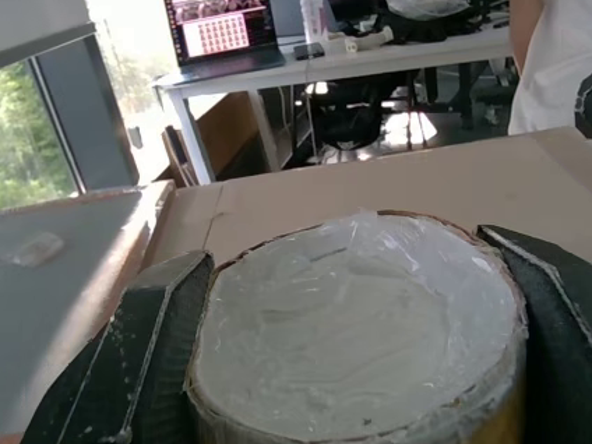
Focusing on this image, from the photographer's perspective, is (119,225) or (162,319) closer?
(162,319)

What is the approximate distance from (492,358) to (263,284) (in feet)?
0.133

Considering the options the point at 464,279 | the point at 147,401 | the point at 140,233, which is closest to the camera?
the point at 147,401

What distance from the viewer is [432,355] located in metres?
0.072

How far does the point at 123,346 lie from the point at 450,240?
0.184ft

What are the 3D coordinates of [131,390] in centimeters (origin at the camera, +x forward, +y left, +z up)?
(6.4, 1.9, -2.0)

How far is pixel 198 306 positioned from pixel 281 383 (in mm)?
23

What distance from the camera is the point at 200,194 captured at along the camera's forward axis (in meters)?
0.652

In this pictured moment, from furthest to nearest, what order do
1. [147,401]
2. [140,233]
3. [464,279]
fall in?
[140,233], [464,279], [147,401]

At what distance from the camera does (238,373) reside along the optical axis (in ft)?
0.247

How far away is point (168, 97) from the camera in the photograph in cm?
144.6

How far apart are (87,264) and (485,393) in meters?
0.490

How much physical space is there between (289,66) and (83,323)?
3.631ft

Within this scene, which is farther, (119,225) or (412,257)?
(119,225)

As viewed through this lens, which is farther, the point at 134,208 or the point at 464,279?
the point at 134,208

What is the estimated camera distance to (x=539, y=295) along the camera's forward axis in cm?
7.4

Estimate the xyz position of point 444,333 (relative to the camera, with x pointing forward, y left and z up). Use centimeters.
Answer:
(7.5, -2.0, -1.5)

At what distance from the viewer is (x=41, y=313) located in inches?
17.42

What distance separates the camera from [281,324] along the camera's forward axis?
0.084 m

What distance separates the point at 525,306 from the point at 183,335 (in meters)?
0.049

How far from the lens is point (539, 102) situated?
94.9 centimetres

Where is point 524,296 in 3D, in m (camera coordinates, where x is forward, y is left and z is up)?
(0.078, -0.033, -0.011)

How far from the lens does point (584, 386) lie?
6.1 centimetres
